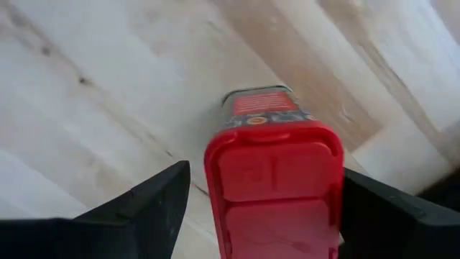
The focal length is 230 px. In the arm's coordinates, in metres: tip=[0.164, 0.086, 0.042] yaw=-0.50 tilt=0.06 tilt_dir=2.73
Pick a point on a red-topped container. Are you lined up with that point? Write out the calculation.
Red-topped container: pixel (274, 155)
Where the gripper would land: (257, 170)
Gap right in the image ~ 0.004 m
Gap up in the image ~ 0.023 m
Image right, in the arm's axes = (cos(yaw), sin(yaw)) = (cos(-0.50), sin(-0.50)) = (0.878, -0.479)
Image up, in the arm's axes = (-sin(yaw), cos(yaw)) = (0.479, 0.878)
Move = gap right * image right + gap up * image up = 0.004 * (0.878, -0.479) + 0.023 * (0.479, 0.878) = (0.015, 0.018) m
Goal = tip + move = (0.164, 0.086) + (0.015, 0.018) = (0.179, 0.104) m
Distance to move = sqrt(0.015**2 + 0.018**2) = 0.023 m
Lined up (within 0.02 m)? 0.023 >= 0.02, so no
